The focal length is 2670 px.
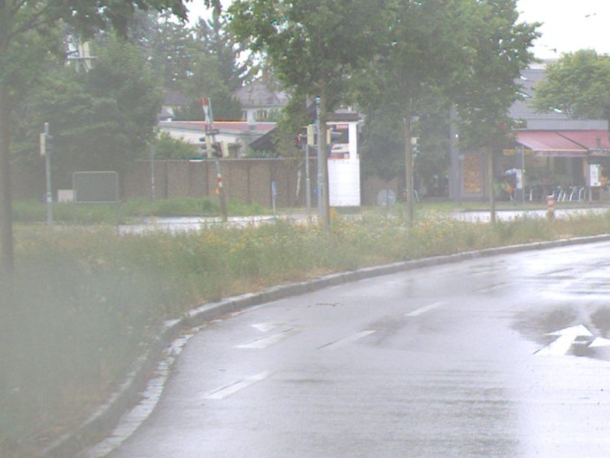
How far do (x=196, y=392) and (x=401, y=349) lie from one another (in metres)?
5.45

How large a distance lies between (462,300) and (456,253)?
14.2m

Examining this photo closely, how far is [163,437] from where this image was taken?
1557 cm

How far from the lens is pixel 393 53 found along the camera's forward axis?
43731mm

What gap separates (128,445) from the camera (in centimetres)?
1472

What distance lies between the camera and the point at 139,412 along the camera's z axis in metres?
16.5

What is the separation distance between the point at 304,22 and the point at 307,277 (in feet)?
30.8

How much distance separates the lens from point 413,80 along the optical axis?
5013cm

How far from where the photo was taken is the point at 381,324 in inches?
1068

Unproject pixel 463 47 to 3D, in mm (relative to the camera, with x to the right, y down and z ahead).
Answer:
(2952, -3370, 49878)

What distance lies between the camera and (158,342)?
20.3 metres

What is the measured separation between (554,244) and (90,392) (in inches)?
1530

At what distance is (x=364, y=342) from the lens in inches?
967

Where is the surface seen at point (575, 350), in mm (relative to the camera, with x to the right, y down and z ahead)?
(2424, 1079, 23878)

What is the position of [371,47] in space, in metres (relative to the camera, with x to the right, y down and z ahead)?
(1.08, -2.91, 43.26)

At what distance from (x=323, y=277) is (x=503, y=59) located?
71.4ft

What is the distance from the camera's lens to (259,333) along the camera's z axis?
2565cm
